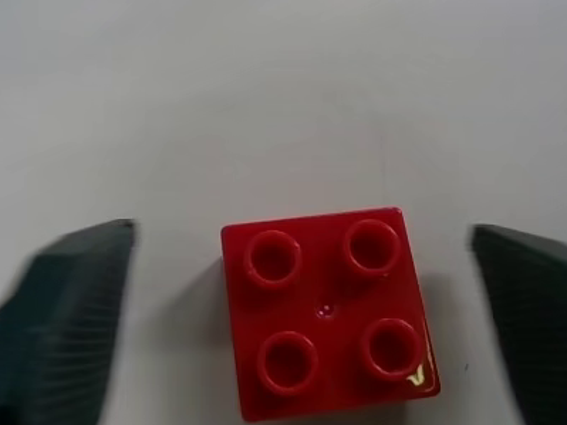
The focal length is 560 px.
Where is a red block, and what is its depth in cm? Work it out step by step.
Location: (330, 333)
Endpoints: (315, 216), (341, 407)
Apparent size = sqrt((341 - 315)**2 + (407 - 216)**2) = 193 px
Physical size ~ 3.2 cm
Distance = focal length * physical size / apparent size = 560 * 3.2 / 193 = 9.3 cm
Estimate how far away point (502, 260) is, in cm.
9.3
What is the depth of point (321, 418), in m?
0.100
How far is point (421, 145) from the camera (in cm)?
11.8
